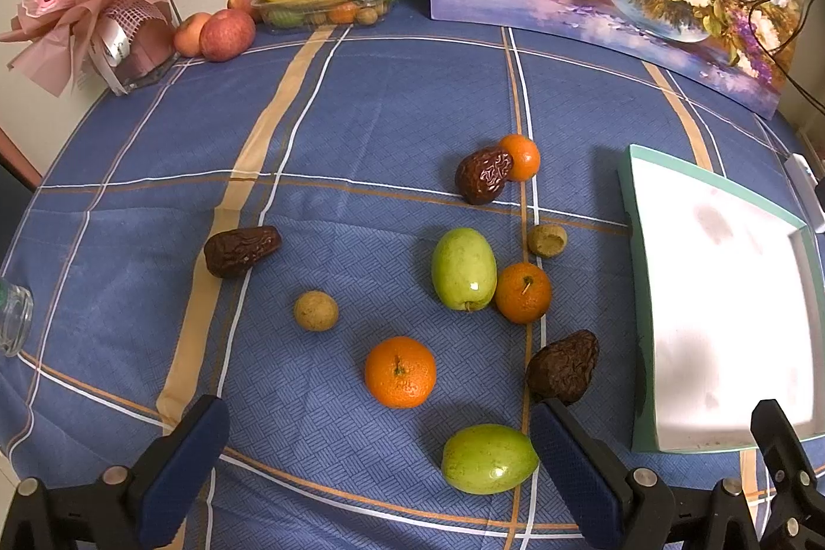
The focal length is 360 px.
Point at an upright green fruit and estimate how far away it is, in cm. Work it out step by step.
Pixel: (463, 268)
Endpoints: (463, 228), (463, 311)
Apparent size = 311 − 228 = 83 px
Physical size ≈ 4.8 cm
Depth = focal length × physical size / apparent size = 360 × 4.8 / 83 = 20.8 cm
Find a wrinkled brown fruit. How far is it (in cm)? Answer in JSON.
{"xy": [563, 367], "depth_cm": 17.0}
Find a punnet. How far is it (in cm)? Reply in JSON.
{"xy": [304, 13], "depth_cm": 35.5}
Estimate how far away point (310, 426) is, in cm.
20.1
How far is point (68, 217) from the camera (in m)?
0.306
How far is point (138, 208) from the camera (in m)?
0.287
